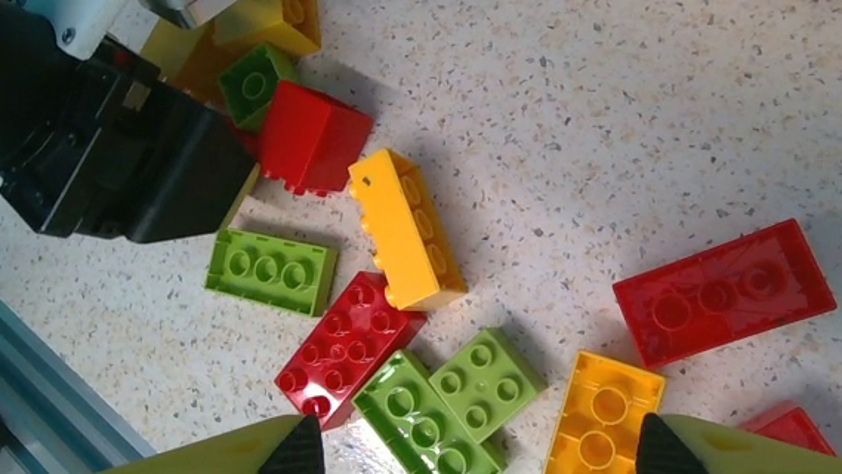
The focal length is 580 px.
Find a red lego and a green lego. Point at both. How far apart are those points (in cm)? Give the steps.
Red lego: at (759, 282), depth ~ 19.1 cm
Green lego: at (256, 267), depth ~ 27.0 cm
Gap in the image plane ~ 19.6 cm
Depth gap = 27.0 - 19.1 = 7.9 cm
Straight-line distance = sqrt(gap in the image plane**2 + depth gap**2) = sqrt(19.6**2 + 7.9**2) = 21.1 cm
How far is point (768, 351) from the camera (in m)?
0.207
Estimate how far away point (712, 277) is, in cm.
19.7
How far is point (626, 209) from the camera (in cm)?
23.0
